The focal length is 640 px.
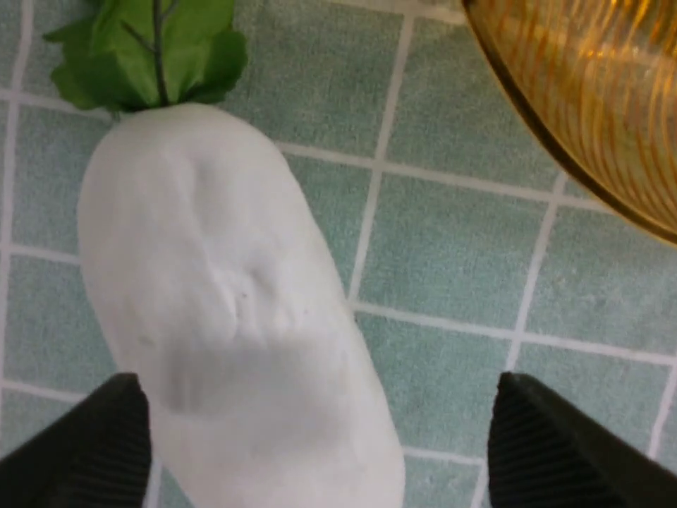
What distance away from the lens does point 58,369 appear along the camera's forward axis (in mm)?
178

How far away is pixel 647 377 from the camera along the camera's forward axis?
190 millimetres

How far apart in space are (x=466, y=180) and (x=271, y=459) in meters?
0.09

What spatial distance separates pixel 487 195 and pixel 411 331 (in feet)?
0.14

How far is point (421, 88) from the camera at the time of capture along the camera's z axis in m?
0.17

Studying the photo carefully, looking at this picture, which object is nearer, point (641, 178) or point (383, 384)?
point (641, 178)

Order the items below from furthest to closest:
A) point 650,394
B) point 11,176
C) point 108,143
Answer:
point 650,394
point 11,176
point 108,143

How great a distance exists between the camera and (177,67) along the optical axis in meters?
0.14

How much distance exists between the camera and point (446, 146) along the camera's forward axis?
17.3 cm

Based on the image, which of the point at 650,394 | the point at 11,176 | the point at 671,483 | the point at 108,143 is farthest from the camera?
the point at 650,394

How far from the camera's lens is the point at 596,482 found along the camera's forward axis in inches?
3.19

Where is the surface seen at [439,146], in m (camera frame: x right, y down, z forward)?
(0.027, -0.029, 0.173)

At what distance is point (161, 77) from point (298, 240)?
48mm

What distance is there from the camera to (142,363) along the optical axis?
14.5cm

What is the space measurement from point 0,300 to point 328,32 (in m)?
0.12

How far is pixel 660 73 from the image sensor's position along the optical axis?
172mm

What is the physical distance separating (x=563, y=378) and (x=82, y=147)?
149 mm

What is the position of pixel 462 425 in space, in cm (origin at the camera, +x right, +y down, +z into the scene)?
(3.6, 5.1, 18.9)

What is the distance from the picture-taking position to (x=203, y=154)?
5.41 inches

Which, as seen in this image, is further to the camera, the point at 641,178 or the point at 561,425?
the point at 641,178

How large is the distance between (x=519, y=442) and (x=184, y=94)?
10.4 cm

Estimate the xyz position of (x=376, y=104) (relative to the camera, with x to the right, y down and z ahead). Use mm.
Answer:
(10, -40, 170)

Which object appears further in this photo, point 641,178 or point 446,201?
point 446,201
